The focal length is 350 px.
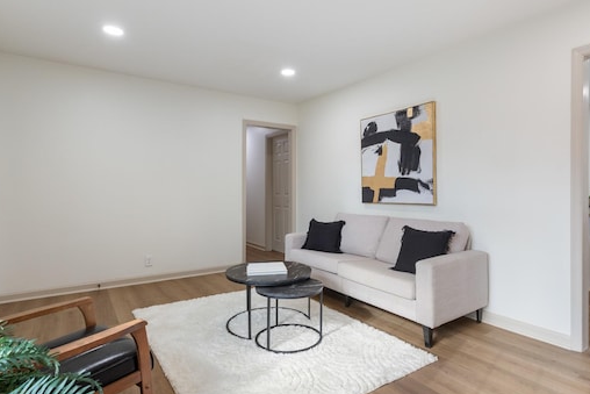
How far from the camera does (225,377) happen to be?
213 centimetres

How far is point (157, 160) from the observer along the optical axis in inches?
177

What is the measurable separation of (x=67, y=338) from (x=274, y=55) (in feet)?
9.74

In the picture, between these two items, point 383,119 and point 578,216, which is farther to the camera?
point 383,119

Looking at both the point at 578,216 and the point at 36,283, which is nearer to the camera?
the point at 578,216

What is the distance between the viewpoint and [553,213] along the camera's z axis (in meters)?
2.54

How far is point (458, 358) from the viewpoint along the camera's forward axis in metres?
2.33

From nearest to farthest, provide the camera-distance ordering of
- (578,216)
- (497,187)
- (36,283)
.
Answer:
1. (578,216)
2. (497,187)
3. (36,283)

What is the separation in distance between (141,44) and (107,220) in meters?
2.05

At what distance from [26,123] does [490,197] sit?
469cm

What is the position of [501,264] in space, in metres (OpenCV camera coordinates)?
(1.77, 0.58, 2.87)

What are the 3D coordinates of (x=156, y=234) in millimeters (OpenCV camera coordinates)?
(-1760, 476, 4481)

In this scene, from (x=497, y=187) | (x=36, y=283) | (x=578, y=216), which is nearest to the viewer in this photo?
(x=578, y=216)

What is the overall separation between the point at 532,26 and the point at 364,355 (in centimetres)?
284

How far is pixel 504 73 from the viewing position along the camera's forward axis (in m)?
2.84

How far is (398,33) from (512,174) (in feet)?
5.12

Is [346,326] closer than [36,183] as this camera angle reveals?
Yes

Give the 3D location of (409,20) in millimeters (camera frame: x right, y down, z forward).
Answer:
(936, -1436, 2789)

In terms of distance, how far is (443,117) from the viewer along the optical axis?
3.33 meters

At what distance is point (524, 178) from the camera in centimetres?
271

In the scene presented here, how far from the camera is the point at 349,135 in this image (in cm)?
452

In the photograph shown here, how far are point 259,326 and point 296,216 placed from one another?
111 inches

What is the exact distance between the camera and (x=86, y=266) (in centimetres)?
407
